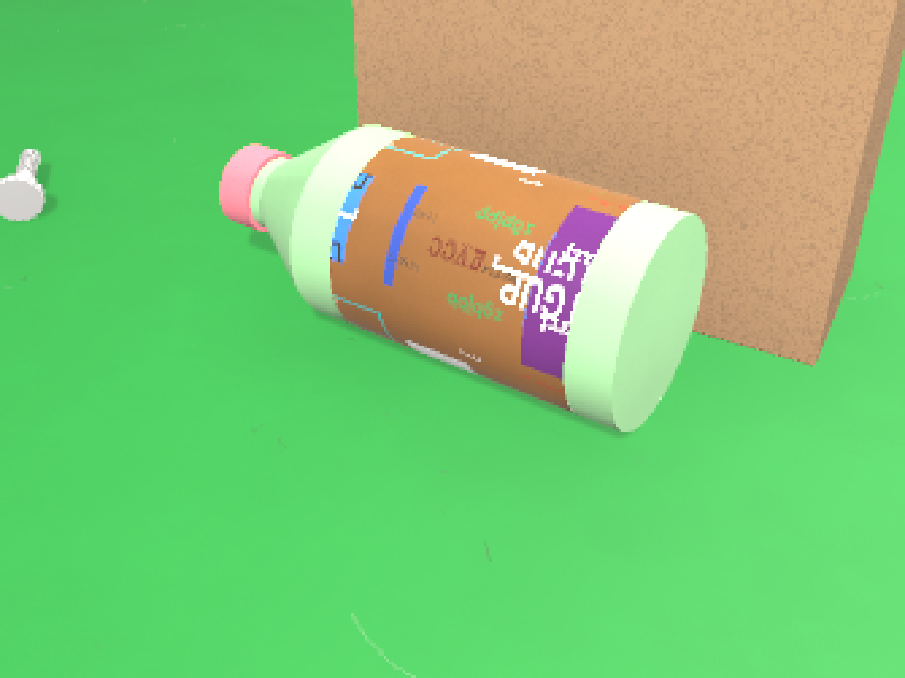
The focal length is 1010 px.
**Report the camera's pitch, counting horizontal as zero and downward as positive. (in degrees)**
35°.

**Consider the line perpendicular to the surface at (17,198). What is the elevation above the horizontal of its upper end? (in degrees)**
1°.

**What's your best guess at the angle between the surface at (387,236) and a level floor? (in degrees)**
58°.

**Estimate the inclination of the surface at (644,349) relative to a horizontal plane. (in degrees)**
90°.

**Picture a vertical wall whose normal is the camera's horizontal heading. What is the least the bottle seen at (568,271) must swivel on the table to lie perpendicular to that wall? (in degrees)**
57°.

